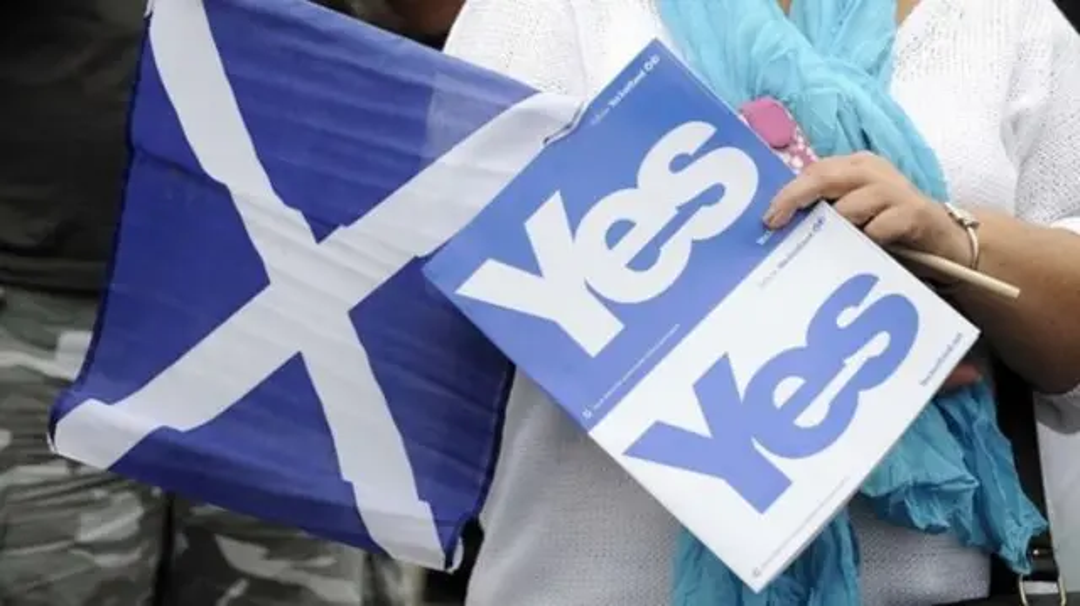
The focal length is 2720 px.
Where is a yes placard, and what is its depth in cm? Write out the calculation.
Pixel: (704, 316)
Edges: (537, 159), (866, 473)
Size in pixels = √((866 - 537)² + (473 - 159)²) = 455 px
Real size ≈ 29.5 cm
Depth = focal length · real size / size in pixels = 2720 · 29.5 / 455 = 176.4 cm
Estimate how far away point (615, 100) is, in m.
1.808
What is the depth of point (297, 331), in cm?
189.0
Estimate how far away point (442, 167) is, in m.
1.876
